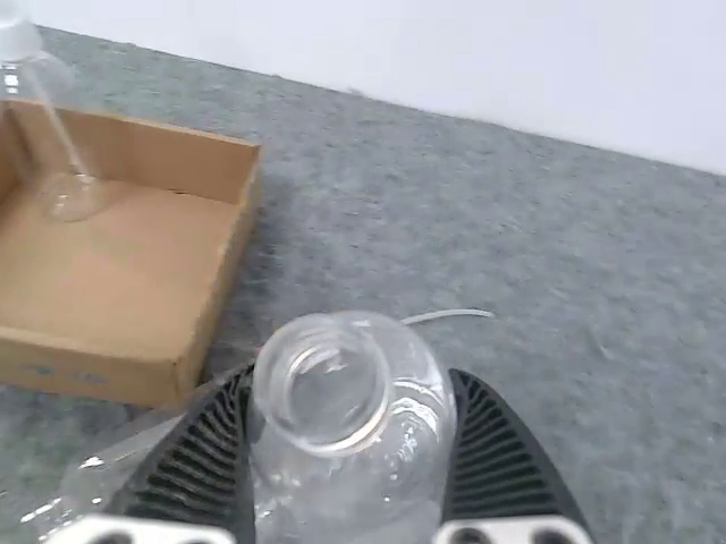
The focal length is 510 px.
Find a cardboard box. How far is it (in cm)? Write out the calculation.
Pixel: (111, 297)
Endpoints: (92, 396), (135, 120)
Apparent span = √((135 - 92)² + (396 - 120)²) = 279 px
Real span ≈ 15.7 cm
Distance = focal length · real span / apparent span = 510 · 15.7 / 279 = 28.7 cm
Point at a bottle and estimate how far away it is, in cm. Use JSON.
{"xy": [352, 413], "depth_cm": 10.8}
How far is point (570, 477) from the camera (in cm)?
25.8
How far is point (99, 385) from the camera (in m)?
0.24
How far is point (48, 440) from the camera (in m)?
0.24
